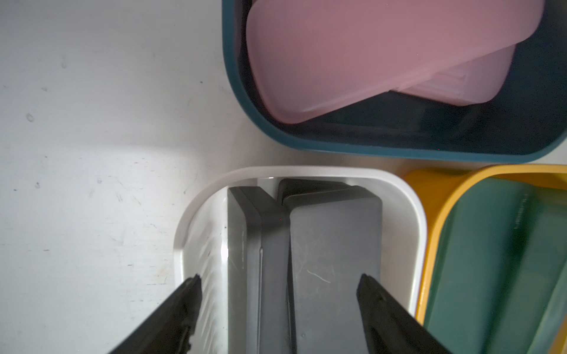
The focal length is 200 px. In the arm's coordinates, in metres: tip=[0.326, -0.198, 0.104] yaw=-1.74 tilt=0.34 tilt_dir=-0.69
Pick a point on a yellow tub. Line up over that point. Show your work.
Yellow tub: at (440, 186)
Where the gripper would land: (273, 255)
Offset right in the picture ≈ 0.127 m
Offset up in the picture ≈ 0.031 m
Picture right, in the arm's axes = (cos(yaw), sin(yaw)) = (cos(-1.74), sin(-1.74)) = (-0.168, -0.986)
Picture up, in the arm's axes = (-sin(yaw), cos(yaw)) = (0.986, -0.168)
Move = offset right * picture right + offset up * picture up = 0.127 * (-0.168, -0.986) + 0.031 * (0.986, -0.168) = (0.009, -0.130) m
Target = tip + move = (0.326, -0.198) + (0.009, -0.130) = (0.335, -0.328) m
Distance to move = sqrt(0.009^2 + (-0.130)^2) = 0.130 m
Lined up before moving (within 0.02 m)? 0.130 >= 0.02, so no
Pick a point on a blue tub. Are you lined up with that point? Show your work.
Blue tub: at (511, 129)
Where the gripper would land: (273, 255)
Offset right in the picture ≈ 0.201 m
Offset up in the picture ≈ 0.070 m
Picture right, in the arm's axes = (cos(yaw), sin(yaw)) = (cos(-1.74), sin(-1.74)) = (-0.168, -0.986)
Picture up, in the arm's axes = (-sin(yaw), cos(yaw)) = (0.986, -0.168)
Move = offset right * picture right + offset up * picture up = 0.201 * (-0.168, -0.986) + 0.070 * (0.986, -0.168) = (0.035, -0.210) m
Target = tip + move = (0.326, -0.198) + (0.035, -0.210) = (0.361, -0.408) m
Distance to move = sqrt(0.035^2 + (-0.210)^2) = 0.213 m
Lined up (within 0.02 m)? 0.213 >= 0.02, so no
